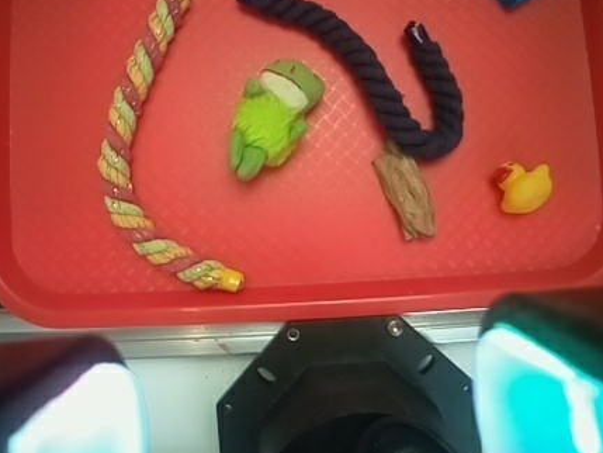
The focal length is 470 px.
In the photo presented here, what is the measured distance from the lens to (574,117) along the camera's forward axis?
0.924 ft

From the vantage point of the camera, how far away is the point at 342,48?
271 millimetres

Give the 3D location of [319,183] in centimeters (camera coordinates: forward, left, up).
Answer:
(28.2, -1.1, 2.6)

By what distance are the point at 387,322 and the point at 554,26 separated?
0.219 meters

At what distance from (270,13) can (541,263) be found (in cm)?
22.8

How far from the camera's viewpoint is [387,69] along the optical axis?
0.282 meters

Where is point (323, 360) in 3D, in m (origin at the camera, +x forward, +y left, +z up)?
(0.262, -0.012, -0.075)

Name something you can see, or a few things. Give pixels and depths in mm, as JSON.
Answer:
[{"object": "green animal", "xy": [273, 118], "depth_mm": 249}, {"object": "red tray", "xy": [55, 24], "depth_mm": 285}]

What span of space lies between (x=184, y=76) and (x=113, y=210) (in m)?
0.092

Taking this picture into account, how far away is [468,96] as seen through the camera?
0.924ft

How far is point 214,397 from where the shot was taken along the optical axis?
0.286 m

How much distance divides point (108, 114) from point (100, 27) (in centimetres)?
5.7

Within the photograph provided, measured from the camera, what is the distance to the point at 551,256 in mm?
280

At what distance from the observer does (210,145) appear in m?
0.282

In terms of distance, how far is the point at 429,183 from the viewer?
0.281 metres
